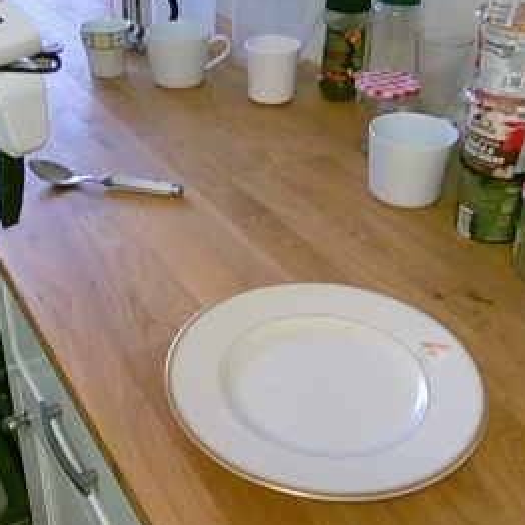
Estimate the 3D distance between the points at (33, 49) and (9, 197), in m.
0.152
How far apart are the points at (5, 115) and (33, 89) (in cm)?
3.3
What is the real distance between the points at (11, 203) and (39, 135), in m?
0.098
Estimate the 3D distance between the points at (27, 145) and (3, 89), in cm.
5.3
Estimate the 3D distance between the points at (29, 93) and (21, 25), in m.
0.059
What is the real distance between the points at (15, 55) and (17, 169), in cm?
12.1
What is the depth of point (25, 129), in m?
0.659
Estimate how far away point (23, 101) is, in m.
0.650
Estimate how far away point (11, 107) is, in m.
0.643
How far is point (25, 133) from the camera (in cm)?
66.0
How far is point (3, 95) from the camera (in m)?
0.637
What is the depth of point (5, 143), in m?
0.669
